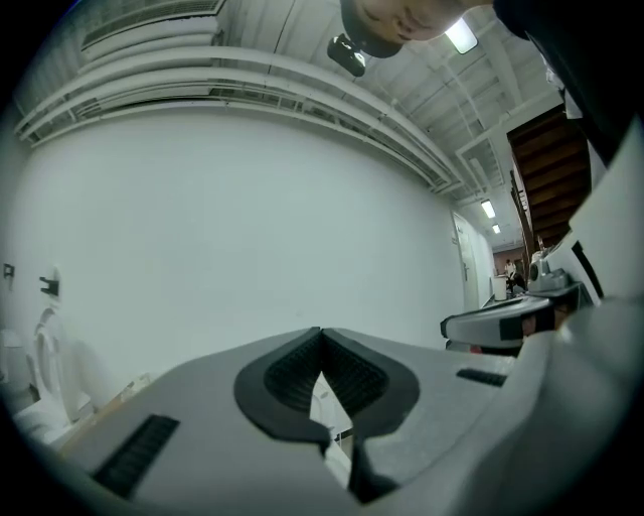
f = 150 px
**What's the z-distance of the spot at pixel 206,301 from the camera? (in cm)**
61.7cm.

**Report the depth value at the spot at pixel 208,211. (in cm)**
66.9cm.

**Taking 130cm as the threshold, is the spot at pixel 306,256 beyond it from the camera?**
No.

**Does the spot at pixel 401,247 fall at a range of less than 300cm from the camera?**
Yes.

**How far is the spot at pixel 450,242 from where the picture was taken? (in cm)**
182.1cm.

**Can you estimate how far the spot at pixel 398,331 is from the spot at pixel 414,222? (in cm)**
108.1cm.

